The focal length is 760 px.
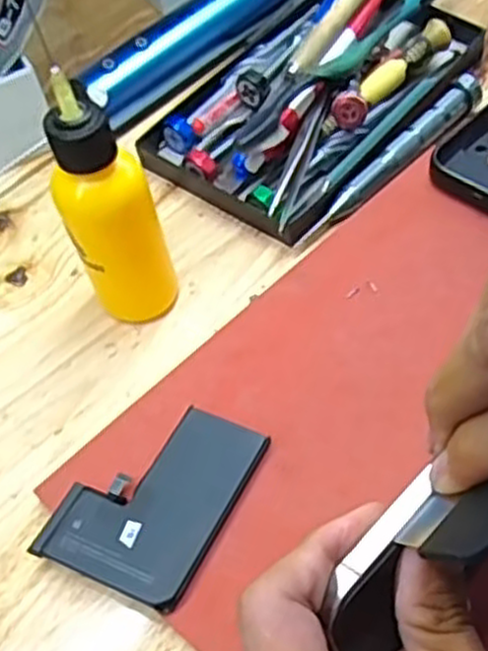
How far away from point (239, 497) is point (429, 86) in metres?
0.251

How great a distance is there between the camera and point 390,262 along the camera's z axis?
34.7cm

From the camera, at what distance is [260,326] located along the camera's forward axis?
331 mm

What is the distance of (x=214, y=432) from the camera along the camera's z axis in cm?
29.8

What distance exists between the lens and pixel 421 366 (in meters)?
0.309

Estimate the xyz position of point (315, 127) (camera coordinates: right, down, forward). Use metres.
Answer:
(0.038, -0.095, 0.398)

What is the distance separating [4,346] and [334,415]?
15.1 cm

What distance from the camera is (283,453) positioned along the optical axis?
292 mm

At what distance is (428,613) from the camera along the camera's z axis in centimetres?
18.5

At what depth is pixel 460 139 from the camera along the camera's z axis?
0.392m

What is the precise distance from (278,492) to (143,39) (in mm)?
257

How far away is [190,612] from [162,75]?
0.927 feet

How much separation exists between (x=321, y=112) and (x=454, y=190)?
0.080 meters

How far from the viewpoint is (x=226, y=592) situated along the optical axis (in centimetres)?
26.1

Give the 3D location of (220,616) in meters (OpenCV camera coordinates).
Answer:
(-0.009, 0.101, 0.256)

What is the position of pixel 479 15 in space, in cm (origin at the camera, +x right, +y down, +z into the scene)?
(13.9, -17.7, 46.8)

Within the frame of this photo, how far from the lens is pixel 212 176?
0.391 meters
